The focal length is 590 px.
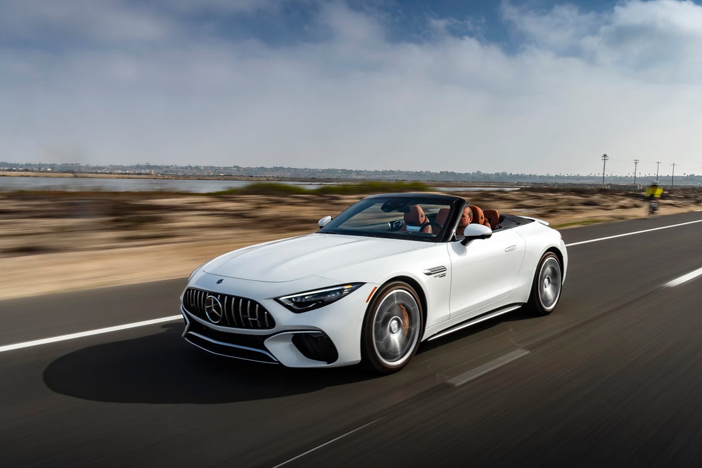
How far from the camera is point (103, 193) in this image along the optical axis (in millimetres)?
20594

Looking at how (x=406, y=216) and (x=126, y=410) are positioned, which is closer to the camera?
(x=126, y=410)

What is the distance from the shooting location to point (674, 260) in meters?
10.4

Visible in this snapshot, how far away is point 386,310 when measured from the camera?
432 centimetres

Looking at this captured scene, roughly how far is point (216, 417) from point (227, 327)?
67 cm

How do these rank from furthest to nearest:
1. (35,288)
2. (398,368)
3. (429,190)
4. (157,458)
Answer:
(429,190) > (35,288) > (398,368) > (157,458)

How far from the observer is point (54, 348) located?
500 centimetres

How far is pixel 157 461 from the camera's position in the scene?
3.06 meters

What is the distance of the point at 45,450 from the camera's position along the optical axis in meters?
3.20

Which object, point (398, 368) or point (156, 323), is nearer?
point (398, 368)

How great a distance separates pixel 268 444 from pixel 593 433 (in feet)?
6.05

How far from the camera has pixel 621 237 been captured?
1427 cm

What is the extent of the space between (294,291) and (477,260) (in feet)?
6.25

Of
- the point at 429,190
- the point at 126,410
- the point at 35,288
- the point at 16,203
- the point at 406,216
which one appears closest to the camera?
the point at 126,410

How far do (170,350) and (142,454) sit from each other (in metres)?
1.84

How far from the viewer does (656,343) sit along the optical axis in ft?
17.1

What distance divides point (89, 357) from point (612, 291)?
6.11 metres

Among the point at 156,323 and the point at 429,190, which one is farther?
the point at 429,190

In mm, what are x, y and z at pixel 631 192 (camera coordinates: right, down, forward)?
(23185, -3409, 49156)

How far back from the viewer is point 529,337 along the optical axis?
17.7 ft

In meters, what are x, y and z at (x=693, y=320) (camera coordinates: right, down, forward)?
(3.46, 0.88, 6.02)

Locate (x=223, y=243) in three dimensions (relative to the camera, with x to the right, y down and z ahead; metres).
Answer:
(-2.66, 0.19, 12.42)

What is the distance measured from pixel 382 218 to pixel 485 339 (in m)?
1.47
